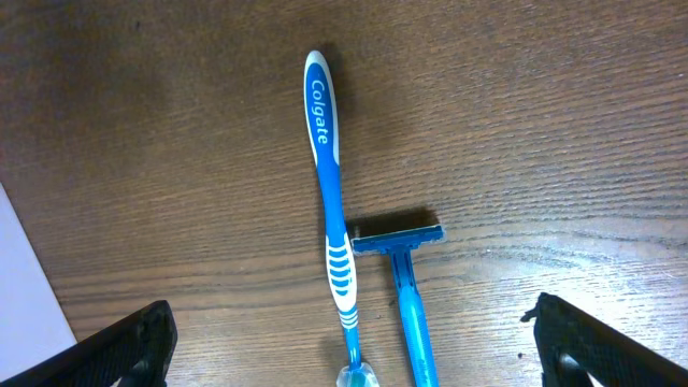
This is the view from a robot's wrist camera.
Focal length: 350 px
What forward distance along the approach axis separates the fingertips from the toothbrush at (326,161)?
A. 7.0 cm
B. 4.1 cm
A.

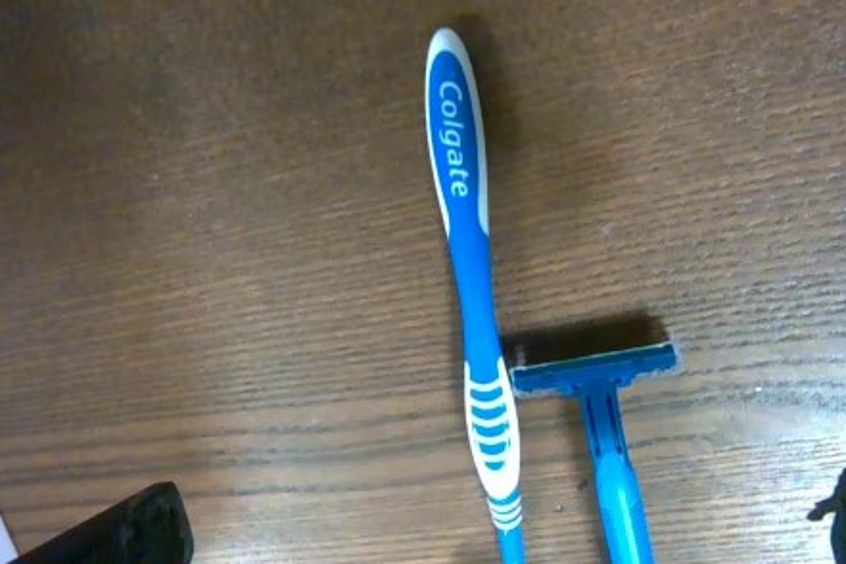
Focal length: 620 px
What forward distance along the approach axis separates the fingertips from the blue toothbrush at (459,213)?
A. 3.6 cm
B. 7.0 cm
B.

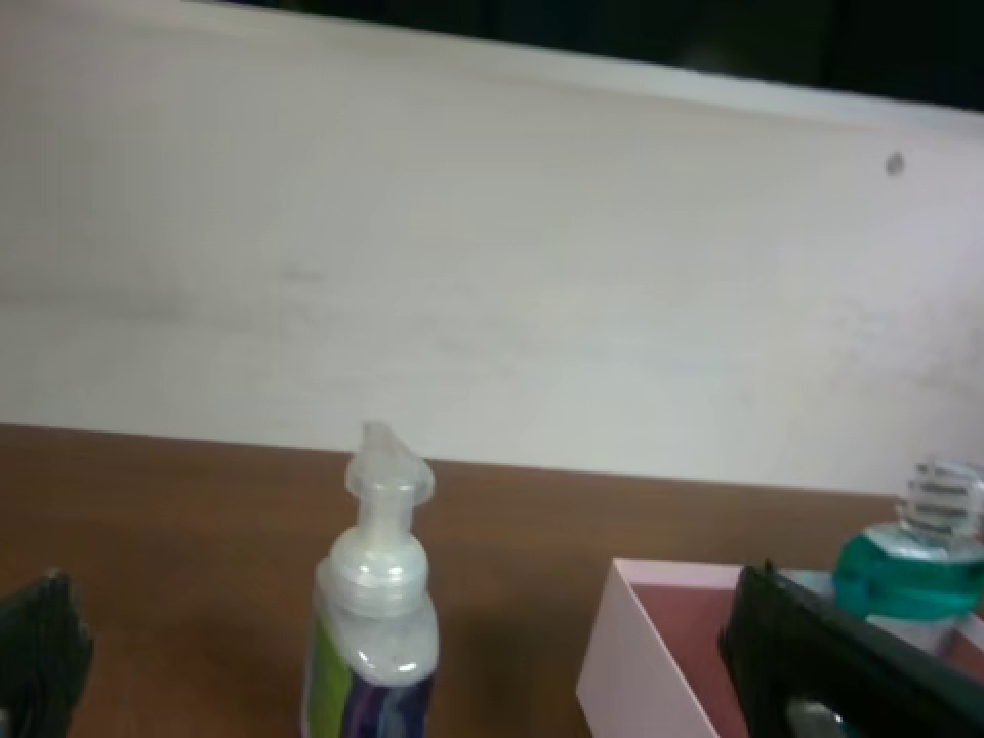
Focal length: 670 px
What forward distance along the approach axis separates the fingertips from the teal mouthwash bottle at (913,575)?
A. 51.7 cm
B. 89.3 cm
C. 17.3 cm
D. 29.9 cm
C.

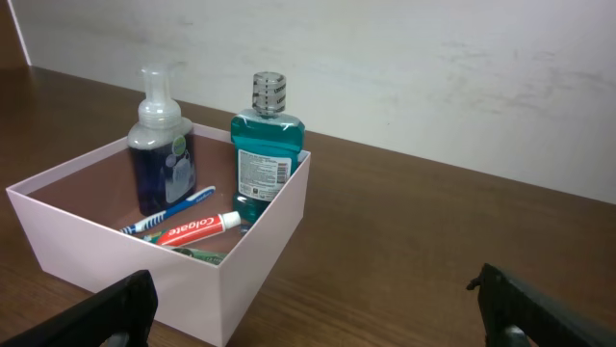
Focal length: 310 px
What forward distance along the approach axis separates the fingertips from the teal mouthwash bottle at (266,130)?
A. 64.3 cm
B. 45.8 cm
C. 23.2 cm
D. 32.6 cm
C.

